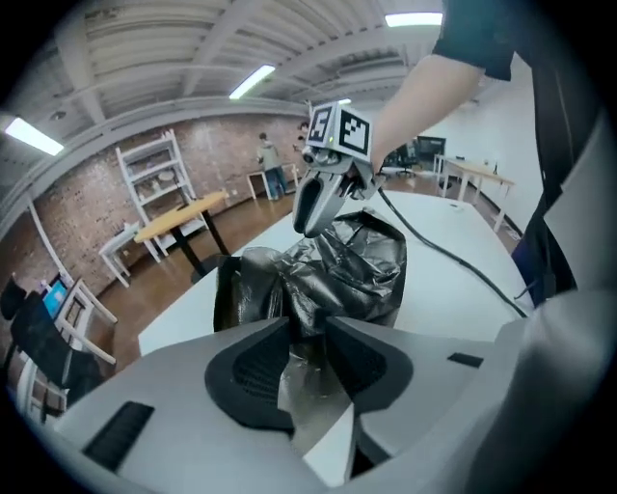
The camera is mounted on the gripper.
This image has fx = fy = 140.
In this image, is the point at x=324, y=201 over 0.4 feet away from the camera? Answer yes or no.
Yes.

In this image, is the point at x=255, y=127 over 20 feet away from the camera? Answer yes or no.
No.

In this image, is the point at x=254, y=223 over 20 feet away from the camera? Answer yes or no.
No.

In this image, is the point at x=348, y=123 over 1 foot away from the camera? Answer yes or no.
No.

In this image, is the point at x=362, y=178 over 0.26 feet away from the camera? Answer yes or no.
Yes.

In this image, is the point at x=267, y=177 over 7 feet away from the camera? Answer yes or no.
Yes.

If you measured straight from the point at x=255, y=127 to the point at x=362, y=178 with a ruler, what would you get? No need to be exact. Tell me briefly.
16 feet

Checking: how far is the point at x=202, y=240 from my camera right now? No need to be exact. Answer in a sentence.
Its depth is about 7 feet.

